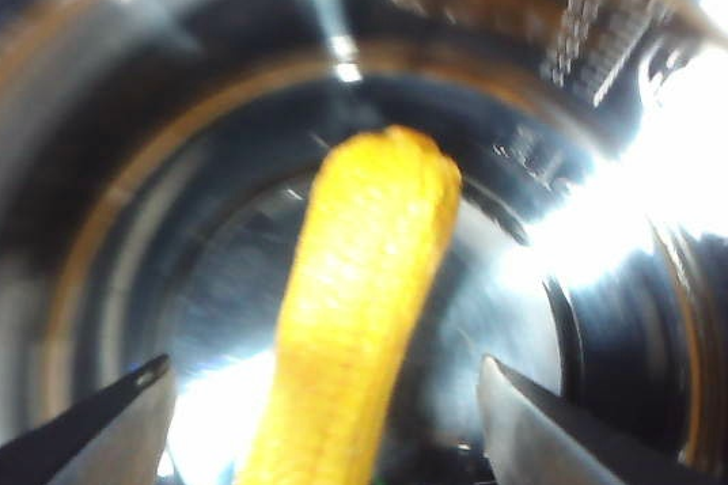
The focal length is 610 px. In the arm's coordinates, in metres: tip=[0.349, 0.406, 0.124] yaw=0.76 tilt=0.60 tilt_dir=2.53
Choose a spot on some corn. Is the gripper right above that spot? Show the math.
Corn: pixel (342, 390)
Where the gripper would land: (334, 372)
Gap right in the image ≈ 0.002 m
Gap up in the image ≈ -0.004 m
Image right, in the arm's axes = (cos(yaw), sin(yaw)) = (cos(0.76), sin(0.76)) = (0.725, 0.689)
Image up, in the arm's axes = (-sin(yaw), cos(yaw)) = (-0.689, 0.725)
Move = gap right * image right + gap up * image up = 0.002 * (0.725, 0.689) + (-0.004) * (-0.689, 0.725) = (0.004, -0.002) m
New position = tip + move = (0.349, 0.406) + (0.004, -0.002) = (0.353, 0.404) m
Length of the move = sqrt(0.004^2 + (-0.002)^2) = 0.004 m
Lined up (within 0.02 m)? 0.004 < 0.02, so yes
